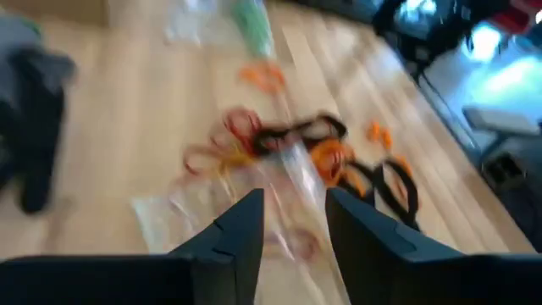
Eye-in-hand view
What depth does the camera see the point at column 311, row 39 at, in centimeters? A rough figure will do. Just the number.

50

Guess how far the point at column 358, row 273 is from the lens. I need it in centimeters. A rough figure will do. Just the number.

8

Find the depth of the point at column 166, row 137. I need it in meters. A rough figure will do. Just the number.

0.27

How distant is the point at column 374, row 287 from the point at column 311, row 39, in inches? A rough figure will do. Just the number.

20

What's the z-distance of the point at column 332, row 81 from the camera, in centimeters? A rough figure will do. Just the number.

44

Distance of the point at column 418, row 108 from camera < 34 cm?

no

